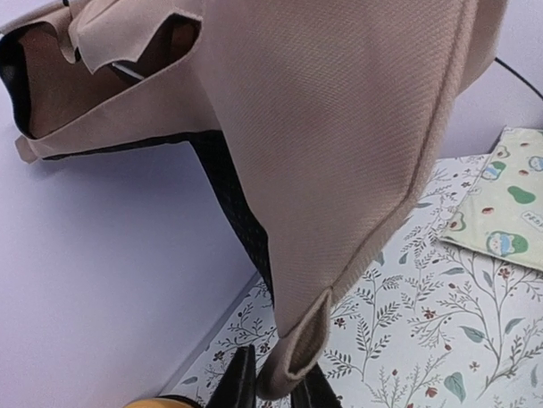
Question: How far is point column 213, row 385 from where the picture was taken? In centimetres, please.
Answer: 35.6 centimetres

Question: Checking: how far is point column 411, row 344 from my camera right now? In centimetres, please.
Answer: 28.3 centimetres

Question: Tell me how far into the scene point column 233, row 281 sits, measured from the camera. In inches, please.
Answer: 20.5 inches

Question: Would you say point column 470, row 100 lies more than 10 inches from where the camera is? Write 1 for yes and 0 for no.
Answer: 1

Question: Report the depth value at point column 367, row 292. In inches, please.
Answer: 14.9 inches

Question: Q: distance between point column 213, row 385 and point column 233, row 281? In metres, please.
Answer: 0.197 metres

